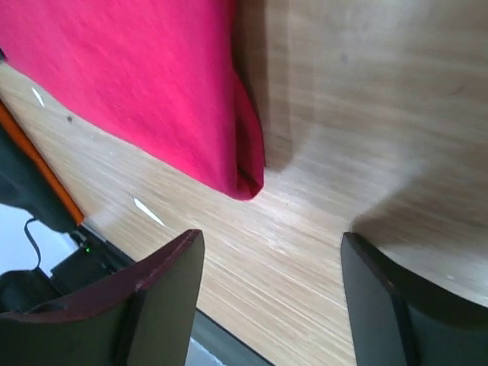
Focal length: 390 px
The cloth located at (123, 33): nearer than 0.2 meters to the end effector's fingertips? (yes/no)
Yes
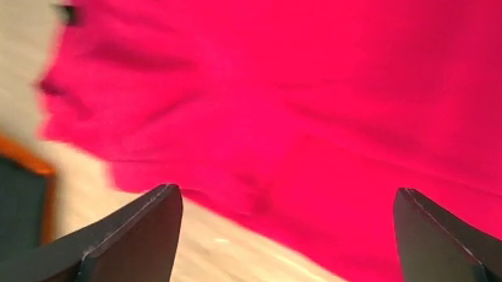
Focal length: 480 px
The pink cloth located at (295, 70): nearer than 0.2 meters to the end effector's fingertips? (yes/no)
Yes
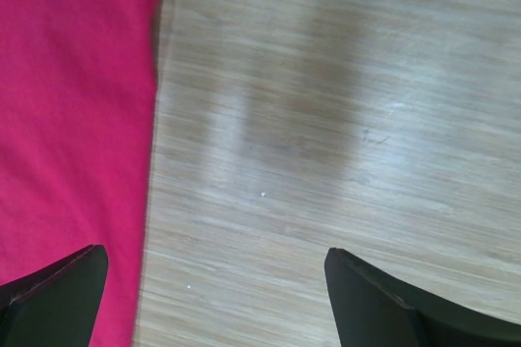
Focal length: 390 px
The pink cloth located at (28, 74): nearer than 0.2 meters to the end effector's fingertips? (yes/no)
Yes
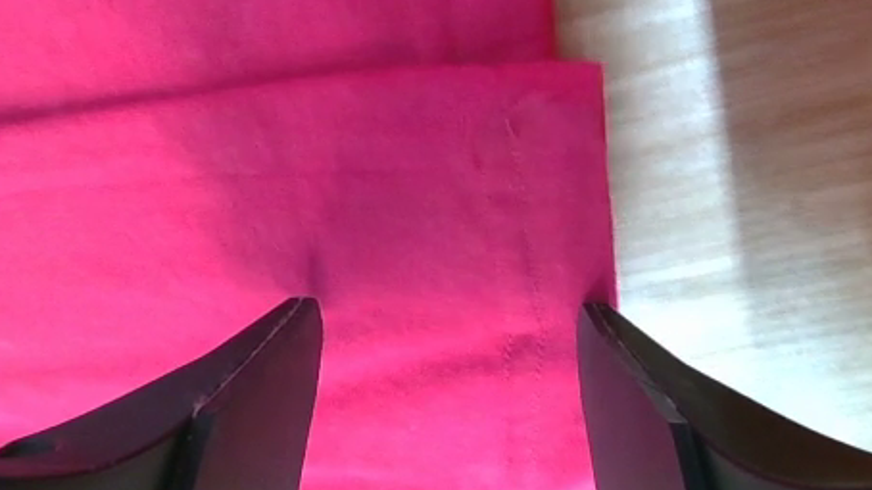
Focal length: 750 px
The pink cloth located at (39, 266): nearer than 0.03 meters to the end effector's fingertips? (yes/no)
No
